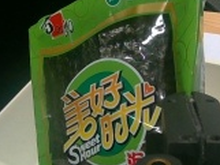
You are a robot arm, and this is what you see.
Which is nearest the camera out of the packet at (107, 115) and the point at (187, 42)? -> The point at (187, 42)
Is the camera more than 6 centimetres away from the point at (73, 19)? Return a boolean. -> True
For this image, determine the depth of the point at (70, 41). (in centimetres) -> 14.2 centimetres
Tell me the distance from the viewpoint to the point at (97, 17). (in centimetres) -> 12.9 centimetres
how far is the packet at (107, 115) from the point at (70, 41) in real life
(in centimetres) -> 4.1 centimetres
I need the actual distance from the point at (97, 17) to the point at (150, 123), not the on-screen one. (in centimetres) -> 5.1 centimetres
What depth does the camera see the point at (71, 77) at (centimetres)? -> 14.0 centimetres
